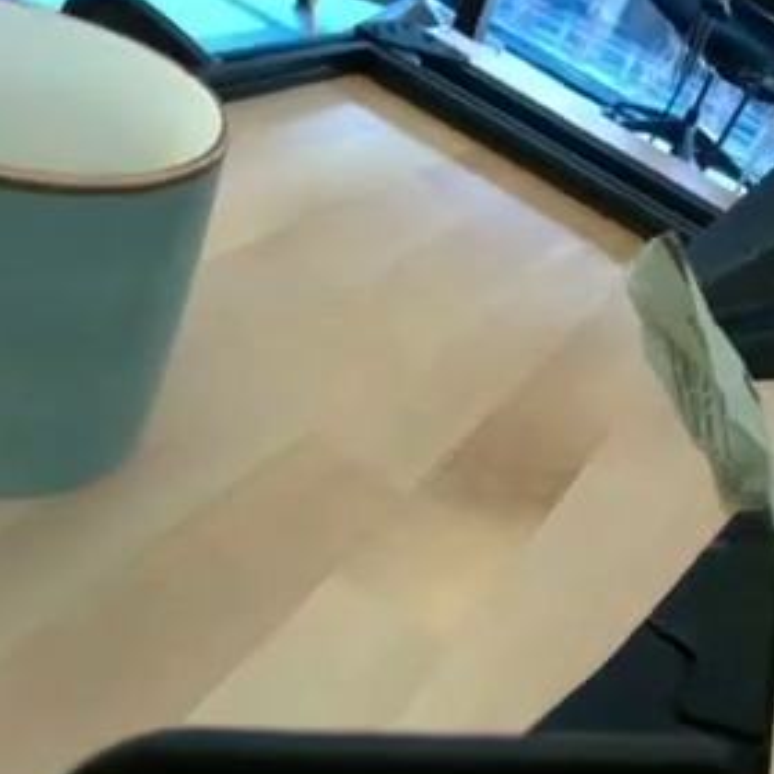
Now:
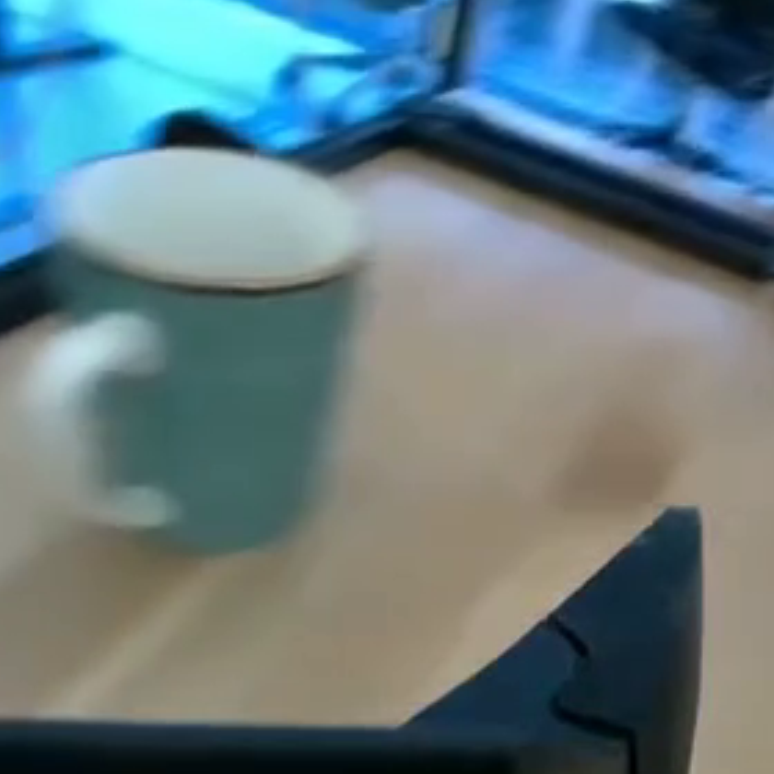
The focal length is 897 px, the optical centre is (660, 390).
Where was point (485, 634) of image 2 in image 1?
[298, 641]
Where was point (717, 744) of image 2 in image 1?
out of view
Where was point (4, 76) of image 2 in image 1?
out of view
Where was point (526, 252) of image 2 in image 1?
[474, 209]
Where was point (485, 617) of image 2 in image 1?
[304, 621]
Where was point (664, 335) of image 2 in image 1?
[606, 325]
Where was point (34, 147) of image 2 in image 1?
hidden
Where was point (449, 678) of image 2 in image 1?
[236, 691]
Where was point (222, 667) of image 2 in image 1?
out of view
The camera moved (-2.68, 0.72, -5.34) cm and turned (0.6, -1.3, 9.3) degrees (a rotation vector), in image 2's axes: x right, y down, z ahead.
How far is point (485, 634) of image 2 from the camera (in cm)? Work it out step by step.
Match in image 1: (298, 641)
Lens distortion: small
Without the rotation = (298, 641) rotated by (-0.6, 1.3, -9.3) degrees = (366, 702)
Shift in x = 366 - 485 = -119 px
Pixels from centre = 366 - 660 = -294 px
Depth = (focal length * move right - pixels from centre * move ahead) / shift = (897 * (-2.68) - (-294) * (-5.34)) / (-119) = (-2403.96 - 1569.96) / (-119) = -3973.92 / (-119) = 33.4 cm
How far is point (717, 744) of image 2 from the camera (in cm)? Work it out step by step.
Match in image 1: out of view, so can't triangulate
Estimated depth ≈ 31.9 cm
